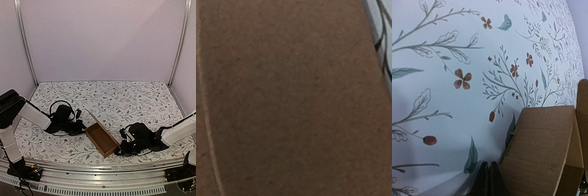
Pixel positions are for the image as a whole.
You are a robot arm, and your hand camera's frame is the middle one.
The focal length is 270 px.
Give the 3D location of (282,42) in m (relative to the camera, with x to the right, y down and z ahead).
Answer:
(-0.003, -0.011, 0.056)

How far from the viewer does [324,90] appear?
59 millimetres

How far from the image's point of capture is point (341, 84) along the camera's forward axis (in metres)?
0.062

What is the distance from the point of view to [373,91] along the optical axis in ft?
0.223

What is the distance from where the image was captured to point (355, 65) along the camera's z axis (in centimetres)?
6.7

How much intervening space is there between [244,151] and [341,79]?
29 mm

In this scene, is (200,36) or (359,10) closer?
(200,36)

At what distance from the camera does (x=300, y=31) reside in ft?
0.195

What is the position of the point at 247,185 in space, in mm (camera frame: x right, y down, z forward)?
(-8, 15, 44)

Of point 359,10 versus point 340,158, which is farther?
point 359,10

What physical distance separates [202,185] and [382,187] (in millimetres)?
41

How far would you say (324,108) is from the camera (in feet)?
0.188

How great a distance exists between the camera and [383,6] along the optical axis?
0.246 feet

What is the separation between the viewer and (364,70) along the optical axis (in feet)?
0.224

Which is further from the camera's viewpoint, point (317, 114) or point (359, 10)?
point (359, 10)

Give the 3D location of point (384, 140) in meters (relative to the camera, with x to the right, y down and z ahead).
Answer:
(0.023, 0.011, 0.065)

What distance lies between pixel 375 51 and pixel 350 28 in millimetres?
11

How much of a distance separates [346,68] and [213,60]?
0.104 feet

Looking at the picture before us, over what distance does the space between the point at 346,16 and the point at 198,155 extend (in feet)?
0.169

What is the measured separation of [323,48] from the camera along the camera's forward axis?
0.203 ft
